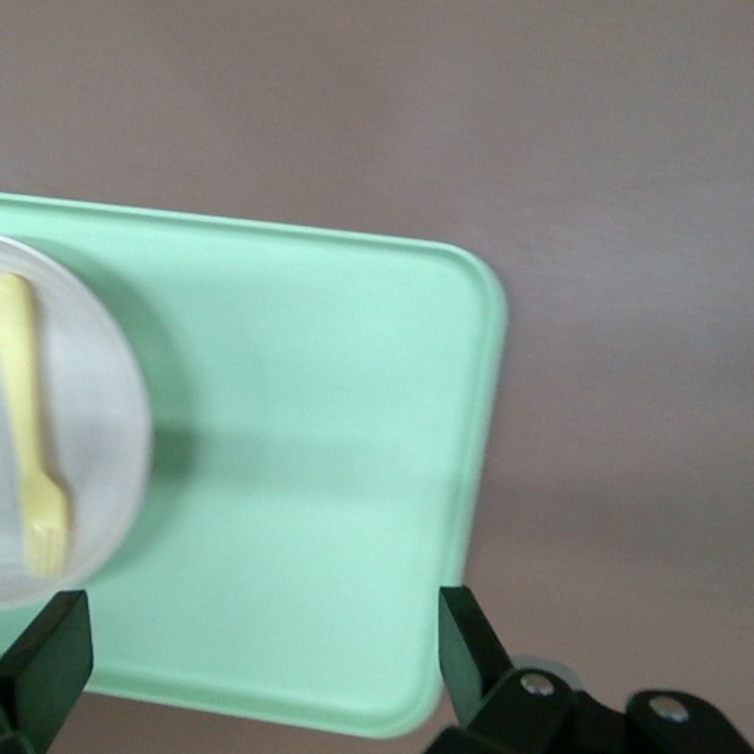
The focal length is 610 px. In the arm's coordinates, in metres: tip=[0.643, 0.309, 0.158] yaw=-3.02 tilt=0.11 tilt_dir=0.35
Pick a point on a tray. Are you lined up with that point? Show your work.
Tray: at (303, 473)
Spot straight below the gripper: (312, 453)
Error right in the picture: about -0.004 m
Error up in the picture: about -0.011 m
Picture right, in the arm's axes = (cos(yaw), sin(yaw)) = (cos(-3.02), sin(-3.02)) = (-0.993, -0.121)
Picture up, in the arm's axes = (-sin(yaw), cos(yaw)) = (0.121, -0.993)
Move = error right * picture right + error up * picture up = -0.004 * (-0.993, -0.121) + (-0.011) * (0.121, -0.993) = (0.003, 0.011) m
New position = tip + move = (0.643, 0.309) + (0.003, 0.011) = (0.646, 0.320) m
Length of the move = sqrt(0.003^2 + 0.011^2) = 0.011 m
Lined up (within 0.02 m)? 0.011 < 0.02, so yes
